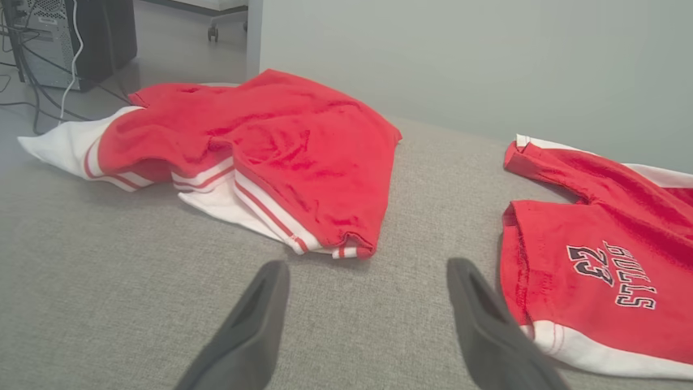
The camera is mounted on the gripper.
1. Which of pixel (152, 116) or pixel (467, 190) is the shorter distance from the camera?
pixel (152, 116)
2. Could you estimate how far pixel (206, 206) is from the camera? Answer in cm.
27.4 cm
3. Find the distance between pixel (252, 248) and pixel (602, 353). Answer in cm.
22.1 cm
